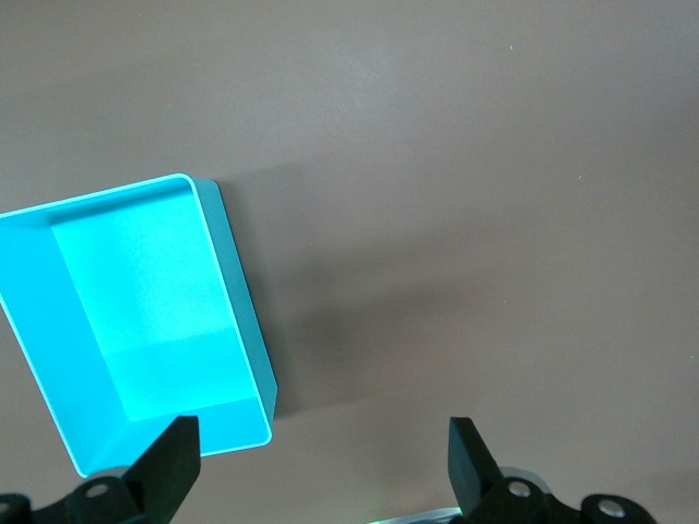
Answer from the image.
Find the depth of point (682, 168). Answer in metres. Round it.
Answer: Point (682, 168) sits about 0.52 m away.
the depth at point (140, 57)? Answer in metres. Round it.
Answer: Around 0.48 m.
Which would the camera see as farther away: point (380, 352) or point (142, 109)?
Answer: Point (380, 352) is deeper.
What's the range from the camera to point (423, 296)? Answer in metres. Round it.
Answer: 0.56 m or so.
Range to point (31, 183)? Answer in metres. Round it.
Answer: 0.52 m or so.
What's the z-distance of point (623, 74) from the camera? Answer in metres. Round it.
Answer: It's roughly 0.49 m from the lens.
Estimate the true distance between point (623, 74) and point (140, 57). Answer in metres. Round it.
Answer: It's about 0.56 m.
